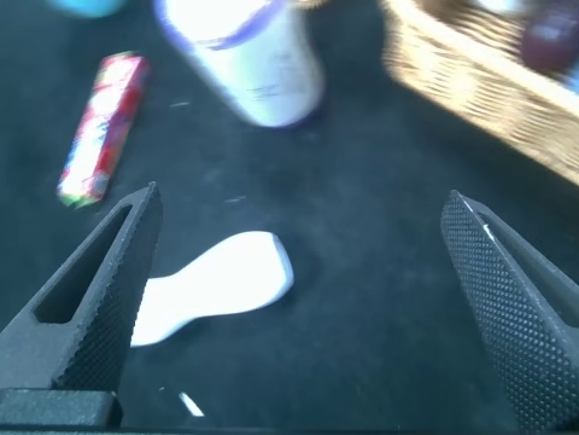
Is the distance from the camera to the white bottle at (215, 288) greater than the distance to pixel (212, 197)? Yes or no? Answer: no
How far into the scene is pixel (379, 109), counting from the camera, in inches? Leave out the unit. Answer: 10.9
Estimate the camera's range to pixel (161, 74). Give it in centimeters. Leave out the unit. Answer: 33.9
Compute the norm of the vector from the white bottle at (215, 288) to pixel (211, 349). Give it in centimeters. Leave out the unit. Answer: 5.0
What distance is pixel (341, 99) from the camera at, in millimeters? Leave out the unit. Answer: 287
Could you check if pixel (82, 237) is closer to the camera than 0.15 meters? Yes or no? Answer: no
